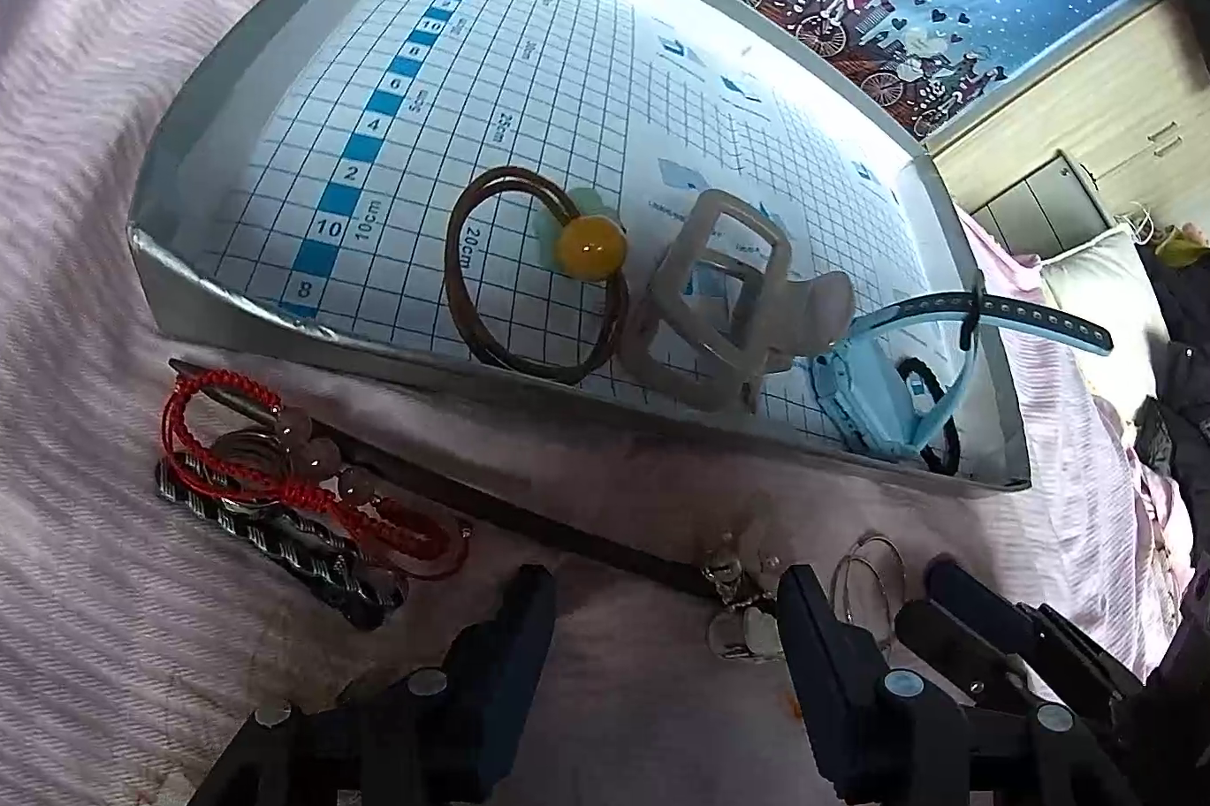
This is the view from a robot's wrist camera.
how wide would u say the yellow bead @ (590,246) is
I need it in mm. That'd be about 19 mm.
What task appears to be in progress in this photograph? Sorting small accessories into a box
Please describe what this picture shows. A dark gripper is positioned over a pink ribbed cloth strewn with jewellery and hair accessories, beside a shallow grid-lined box holding a hair tie, a claw clip and a light blue watch.
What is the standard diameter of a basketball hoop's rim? 18 inches (about 46 centimetres)
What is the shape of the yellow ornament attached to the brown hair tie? The yellow ornament is round, like a ball.
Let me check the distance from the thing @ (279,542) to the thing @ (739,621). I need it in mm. approx 107 mm
